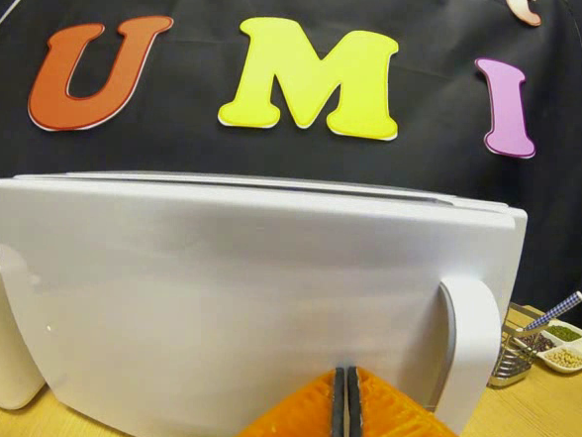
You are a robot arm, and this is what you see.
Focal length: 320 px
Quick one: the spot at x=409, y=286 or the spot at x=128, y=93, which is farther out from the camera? The spot at x=128, y=93.
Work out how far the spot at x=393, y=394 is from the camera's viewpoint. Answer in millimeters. About 106mm.
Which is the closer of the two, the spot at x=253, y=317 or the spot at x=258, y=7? The spot at x=253, y=317.
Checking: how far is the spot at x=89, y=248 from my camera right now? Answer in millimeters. About 125mm.
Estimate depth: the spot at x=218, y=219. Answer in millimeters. About 123mm.
